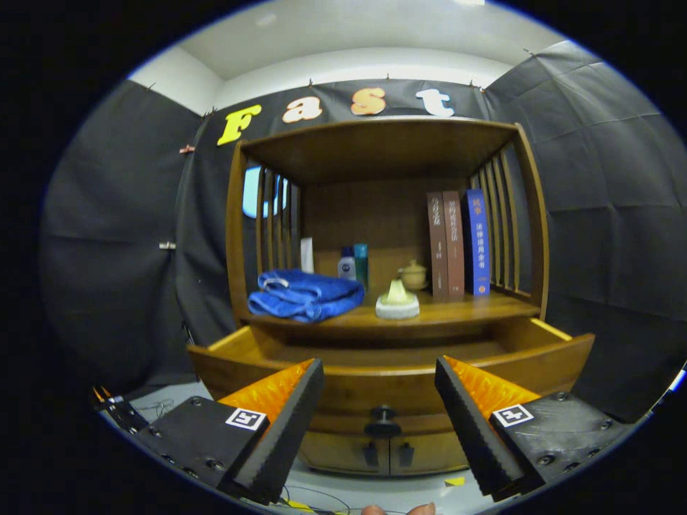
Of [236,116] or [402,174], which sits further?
[236,116]

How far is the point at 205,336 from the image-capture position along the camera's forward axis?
1151 mm

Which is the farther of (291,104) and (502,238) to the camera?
(291,104)

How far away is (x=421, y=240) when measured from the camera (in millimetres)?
660

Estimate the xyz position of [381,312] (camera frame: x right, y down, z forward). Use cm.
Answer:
(6.1, 10.4, 37.1)

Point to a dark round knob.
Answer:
(382, 413)

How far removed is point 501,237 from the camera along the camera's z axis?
18.15 inches

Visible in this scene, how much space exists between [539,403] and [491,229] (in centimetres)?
54.6

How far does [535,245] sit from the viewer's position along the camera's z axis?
0.29m

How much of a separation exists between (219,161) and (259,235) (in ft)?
3.73

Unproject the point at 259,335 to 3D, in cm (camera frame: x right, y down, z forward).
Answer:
(-16.6, 16.6, 40.8)

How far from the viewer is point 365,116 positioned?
110.9cm

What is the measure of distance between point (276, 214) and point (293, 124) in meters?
0.97

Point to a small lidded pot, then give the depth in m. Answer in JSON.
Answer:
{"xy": [413, 274], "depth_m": 0.572}

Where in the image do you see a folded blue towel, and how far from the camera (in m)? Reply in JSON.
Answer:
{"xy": [306, 295], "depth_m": 0.403}

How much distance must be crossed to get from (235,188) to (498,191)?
22.78 inches

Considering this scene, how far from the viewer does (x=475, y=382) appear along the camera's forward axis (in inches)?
3.44

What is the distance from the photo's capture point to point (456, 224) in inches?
18.95

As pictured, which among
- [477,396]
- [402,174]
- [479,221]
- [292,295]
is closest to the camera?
[477,396]

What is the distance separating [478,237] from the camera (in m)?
0.45
